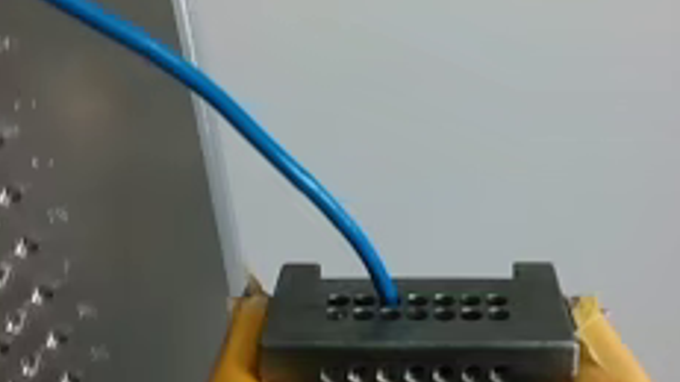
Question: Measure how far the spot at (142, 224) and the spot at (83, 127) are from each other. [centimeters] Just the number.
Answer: 4.0

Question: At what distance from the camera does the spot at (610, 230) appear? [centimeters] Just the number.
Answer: 117.2

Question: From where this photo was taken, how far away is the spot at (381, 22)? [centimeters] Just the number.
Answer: 98.9

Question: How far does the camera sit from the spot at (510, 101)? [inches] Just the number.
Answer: 41.7

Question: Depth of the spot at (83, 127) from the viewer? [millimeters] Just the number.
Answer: 287

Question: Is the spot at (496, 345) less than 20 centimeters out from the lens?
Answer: yes

